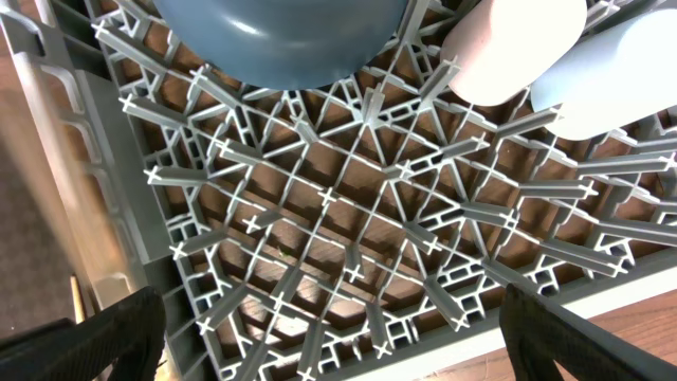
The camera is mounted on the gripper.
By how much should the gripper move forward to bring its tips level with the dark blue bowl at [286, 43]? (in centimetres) 17.0
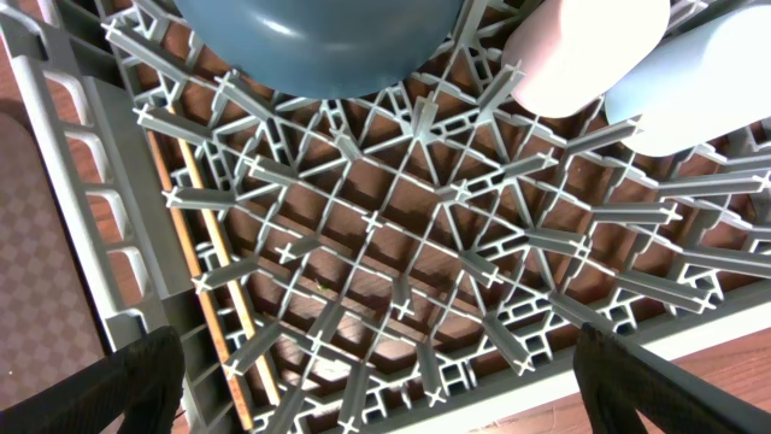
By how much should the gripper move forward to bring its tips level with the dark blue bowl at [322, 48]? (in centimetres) 17.0
